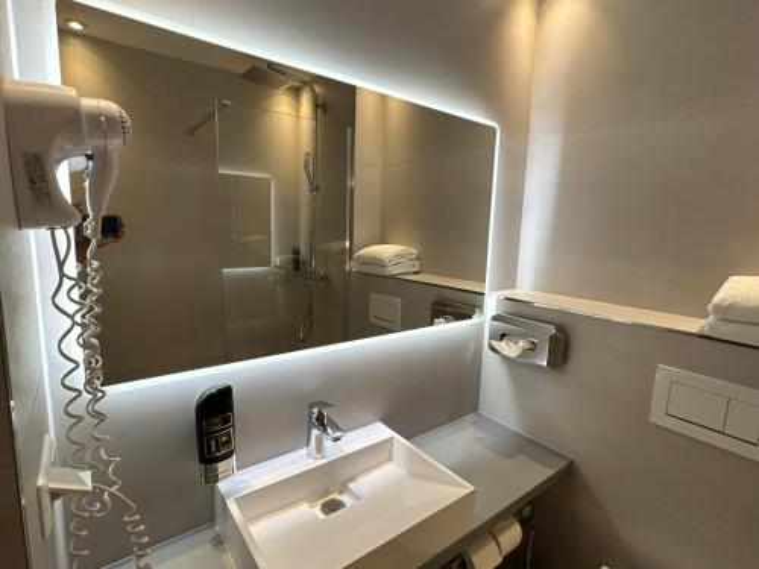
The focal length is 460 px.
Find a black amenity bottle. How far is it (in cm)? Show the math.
Location: (216, 433)
Opposite edges: (214, 483), (217, 386)
Size in the image = sqrt((217 - 214)**2 + (483 - 386)**2) = 97 px
Real size ~ 19.5 cm
Distance from the camera = focal length * real size / size in the image = 460 * 19.5 / 97 = 92.5 cm
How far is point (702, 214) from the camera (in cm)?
112.4
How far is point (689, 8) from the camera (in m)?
1.12
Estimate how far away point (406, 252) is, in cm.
134.5
